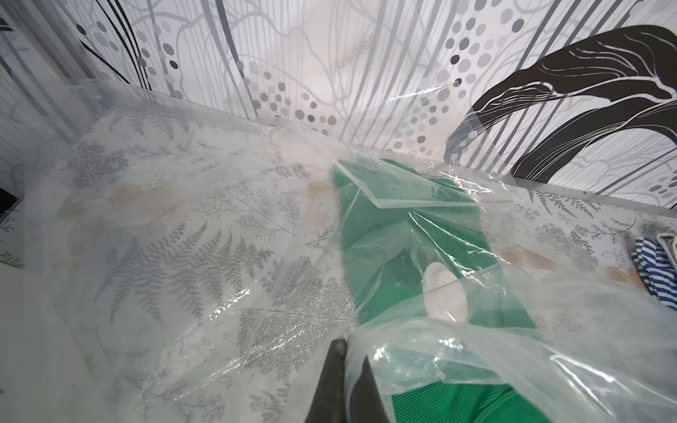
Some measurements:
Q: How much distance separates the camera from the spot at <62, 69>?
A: about 30.0 cm
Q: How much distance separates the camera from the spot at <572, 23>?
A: about 24.6 cm
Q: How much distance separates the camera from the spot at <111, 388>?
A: about 18.3 cm
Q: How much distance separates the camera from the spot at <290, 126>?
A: about 36.3 cm
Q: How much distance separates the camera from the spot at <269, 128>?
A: about 35.4 cm
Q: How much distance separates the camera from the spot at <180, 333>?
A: about 20.9 cm
